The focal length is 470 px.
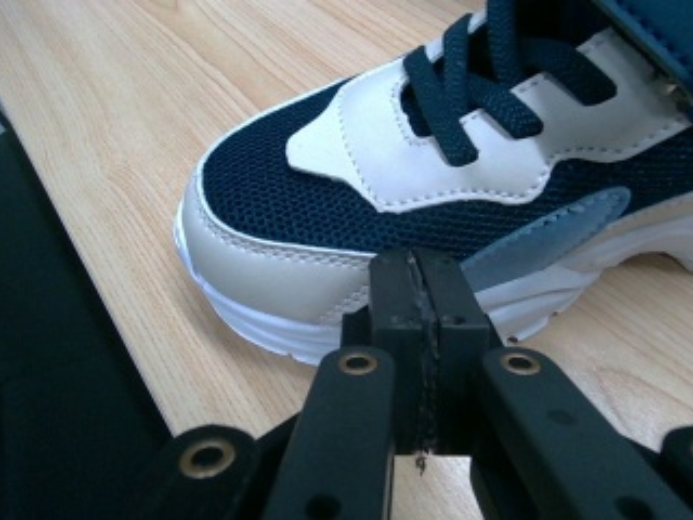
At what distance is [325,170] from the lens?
0.12m

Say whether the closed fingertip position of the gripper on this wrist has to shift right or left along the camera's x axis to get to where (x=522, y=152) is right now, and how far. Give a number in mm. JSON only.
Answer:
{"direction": "right", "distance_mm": 25}

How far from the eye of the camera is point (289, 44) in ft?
0.76

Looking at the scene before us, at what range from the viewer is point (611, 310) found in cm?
13.8

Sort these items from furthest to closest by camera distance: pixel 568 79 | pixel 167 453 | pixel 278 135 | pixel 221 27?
pixel 221 27, pixel 278 135, pixel 568 79, pixel 167 453

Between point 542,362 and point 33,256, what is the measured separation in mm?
278

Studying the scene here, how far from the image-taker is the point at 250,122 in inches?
5.62

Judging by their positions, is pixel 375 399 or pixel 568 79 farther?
pixel 568 79

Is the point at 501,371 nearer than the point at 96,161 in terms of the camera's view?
Yes

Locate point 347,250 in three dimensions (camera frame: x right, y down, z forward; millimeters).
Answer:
(0, -2, 112)

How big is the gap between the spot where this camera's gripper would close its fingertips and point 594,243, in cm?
5.2

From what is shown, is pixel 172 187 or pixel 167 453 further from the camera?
pixel 172 187

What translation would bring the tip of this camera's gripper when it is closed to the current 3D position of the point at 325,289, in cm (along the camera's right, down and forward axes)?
(-1.9, -0.1, 0.3)

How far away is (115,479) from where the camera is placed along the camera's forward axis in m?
0.19

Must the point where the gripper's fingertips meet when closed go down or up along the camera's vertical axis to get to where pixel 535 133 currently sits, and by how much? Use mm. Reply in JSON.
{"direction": "up", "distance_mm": 36}

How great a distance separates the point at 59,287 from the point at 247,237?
18.2 centimetres

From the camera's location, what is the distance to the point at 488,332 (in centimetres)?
7.5

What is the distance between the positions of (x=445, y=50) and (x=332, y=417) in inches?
3.76

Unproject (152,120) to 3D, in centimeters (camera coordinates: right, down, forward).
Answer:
(-8.5, -6.2, 21.1)

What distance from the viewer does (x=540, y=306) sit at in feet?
0.42

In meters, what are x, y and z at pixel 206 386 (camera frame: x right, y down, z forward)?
(-0.041, 0.037, 0.141)

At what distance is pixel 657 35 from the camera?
0.08 meters

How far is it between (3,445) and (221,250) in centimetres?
16.4

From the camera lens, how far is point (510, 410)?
6.0 cm

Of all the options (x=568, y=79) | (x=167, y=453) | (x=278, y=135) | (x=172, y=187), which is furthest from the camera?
(x=172, y=187)

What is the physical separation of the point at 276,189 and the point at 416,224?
0.127 feet

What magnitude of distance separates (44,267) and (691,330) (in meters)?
0.29
